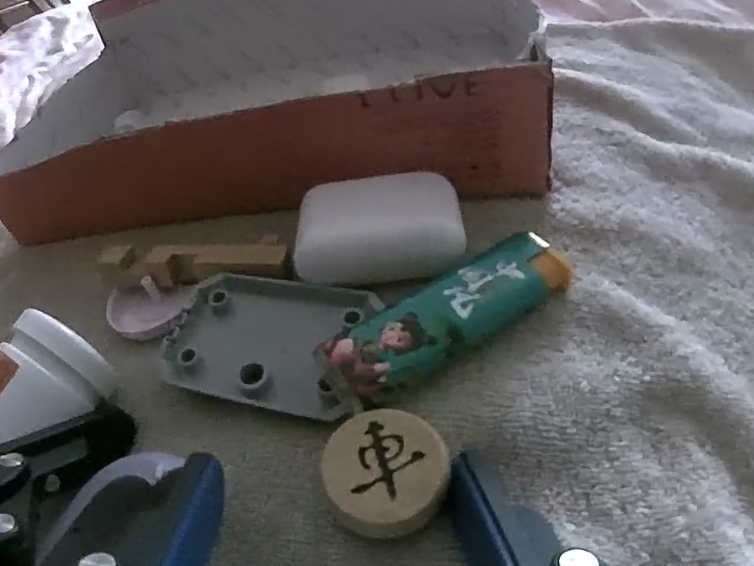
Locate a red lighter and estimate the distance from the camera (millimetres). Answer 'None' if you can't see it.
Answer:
None
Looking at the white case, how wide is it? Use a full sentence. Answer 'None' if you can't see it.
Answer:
The real width of the white case is roughly 54 millimetres.
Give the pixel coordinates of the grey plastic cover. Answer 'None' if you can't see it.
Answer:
(261, 347)
